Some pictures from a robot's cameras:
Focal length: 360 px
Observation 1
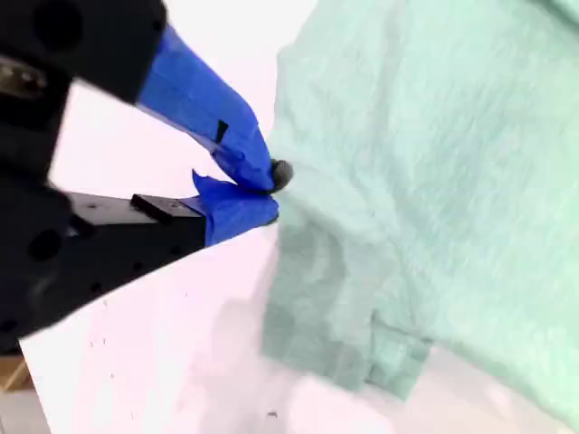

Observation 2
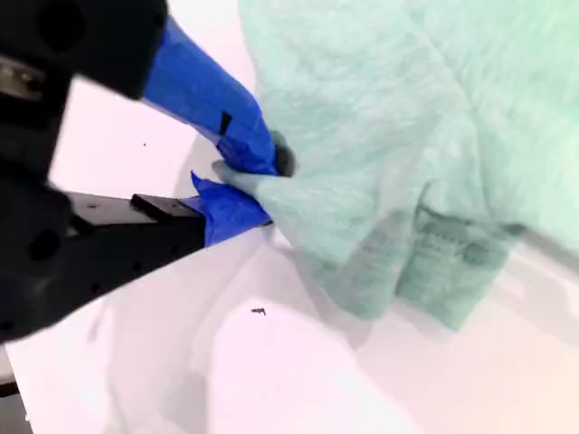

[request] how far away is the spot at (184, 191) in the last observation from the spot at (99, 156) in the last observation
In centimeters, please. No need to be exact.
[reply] Between the spot at (99, 156) in the last observation and the spot at (184, 191) in the last observation, the distance is 9 cm.
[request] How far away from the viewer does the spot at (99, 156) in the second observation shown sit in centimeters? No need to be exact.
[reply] The spot at (99, 156) in the second observation shown sits 22 cm from the camera.
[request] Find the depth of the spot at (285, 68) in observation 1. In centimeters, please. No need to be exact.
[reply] The spot at (285, 68) in observation 1 lies at roughly 20 cm from the camera.
